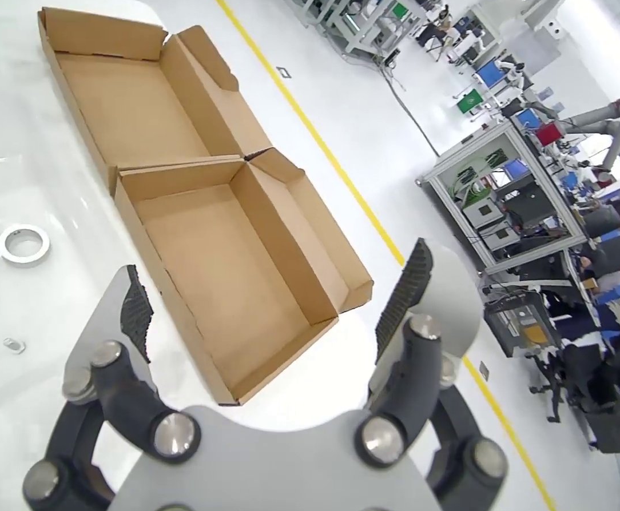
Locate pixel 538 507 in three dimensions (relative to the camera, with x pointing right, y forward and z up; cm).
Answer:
(181.5, 212.5, -198.9)

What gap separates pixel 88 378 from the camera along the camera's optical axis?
2.79 inches

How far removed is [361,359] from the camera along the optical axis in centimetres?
54.7

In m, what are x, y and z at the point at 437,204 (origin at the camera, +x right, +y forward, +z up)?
(1.373, 3.124, 0.562)

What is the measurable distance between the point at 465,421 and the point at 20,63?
656mm

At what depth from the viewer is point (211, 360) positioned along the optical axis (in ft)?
1.011

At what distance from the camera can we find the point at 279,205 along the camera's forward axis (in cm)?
48.7

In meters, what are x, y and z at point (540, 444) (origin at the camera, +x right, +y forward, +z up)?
(2.066, 2.489, -1.691)

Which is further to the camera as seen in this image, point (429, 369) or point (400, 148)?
point (400, 148)

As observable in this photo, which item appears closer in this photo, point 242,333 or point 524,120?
point 242,333

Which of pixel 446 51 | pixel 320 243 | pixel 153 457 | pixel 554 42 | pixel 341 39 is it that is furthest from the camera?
pixel 446 51

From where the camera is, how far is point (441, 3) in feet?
13.023

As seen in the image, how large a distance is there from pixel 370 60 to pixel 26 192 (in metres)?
4.655

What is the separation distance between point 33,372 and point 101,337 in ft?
0.966

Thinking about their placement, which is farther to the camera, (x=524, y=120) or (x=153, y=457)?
(x=524, y=120)

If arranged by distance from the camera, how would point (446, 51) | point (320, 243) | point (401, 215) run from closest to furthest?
point (320, 243), point (401, 215), point (446, 51)

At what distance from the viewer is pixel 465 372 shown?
7.068 feet

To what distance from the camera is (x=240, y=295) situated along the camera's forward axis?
0.433 meters

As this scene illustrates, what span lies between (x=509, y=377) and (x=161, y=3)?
416.8cm

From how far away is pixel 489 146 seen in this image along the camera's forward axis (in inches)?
103.06

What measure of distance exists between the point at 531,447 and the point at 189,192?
130.92 inches

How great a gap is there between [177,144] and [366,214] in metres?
1.862

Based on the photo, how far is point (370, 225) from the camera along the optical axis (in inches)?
85.54
